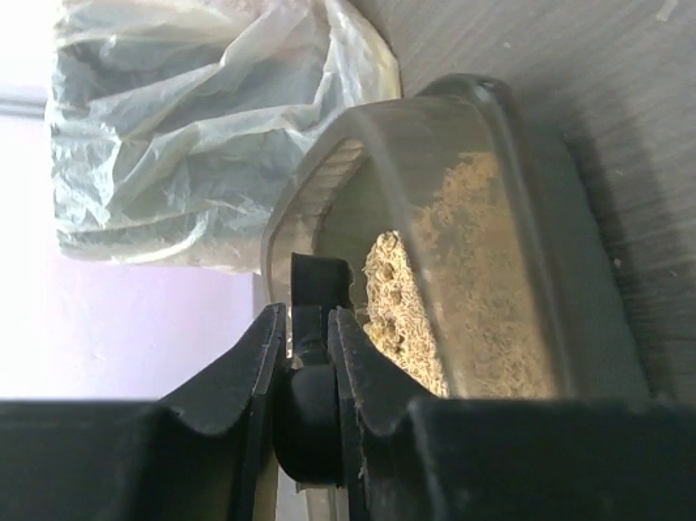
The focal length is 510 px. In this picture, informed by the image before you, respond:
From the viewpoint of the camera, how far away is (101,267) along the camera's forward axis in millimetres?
861

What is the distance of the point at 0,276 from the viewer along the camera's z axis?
79.8cm

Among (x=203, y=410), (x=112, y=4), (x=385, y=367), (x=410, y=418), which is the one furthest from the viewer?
(x=112, y=4)

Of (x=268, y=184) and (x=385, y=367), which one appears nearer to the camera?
(x=385, y=367)

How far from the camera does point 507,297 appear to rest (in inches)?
7.93

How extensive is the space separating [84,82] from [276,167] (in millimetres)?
164

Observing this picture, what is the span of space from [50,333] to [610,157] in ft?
2.788

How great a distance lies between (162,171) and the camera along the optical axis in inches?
15.52

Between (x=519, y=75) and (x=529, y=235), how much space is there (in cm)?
14.2

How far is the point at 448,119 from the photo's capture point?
0.230 m

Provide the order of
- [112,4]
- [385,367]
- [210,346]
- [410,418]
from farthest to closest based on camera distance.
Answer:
[210,346] > [112,4] > [385,367] > [410,418]

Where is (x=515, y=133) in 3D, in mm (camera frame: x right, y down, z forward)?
(70, -53, 218)

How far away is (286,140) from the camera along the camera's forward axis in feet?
1.399

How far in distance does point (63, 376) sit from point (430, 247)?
2.637 feet

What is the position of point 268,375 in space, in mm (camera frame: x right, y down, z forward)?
(-14, 21, 92)

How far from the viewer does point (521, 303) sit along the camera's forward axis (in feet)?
0.659

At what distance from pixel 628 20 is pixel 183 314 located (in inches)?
31.87

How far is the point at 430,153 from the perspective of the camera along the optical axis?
8.64 inches

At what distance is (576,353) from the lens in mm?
192

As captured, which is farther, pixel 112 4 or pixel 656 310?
pixel 112 4

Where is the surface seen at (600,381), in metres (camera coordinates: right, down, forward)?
(0.093, 0.045, 0.194)

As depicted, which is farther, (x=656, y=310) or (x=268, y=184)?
(x=268, y=184)

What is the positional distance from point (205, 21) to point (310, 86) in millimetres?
100
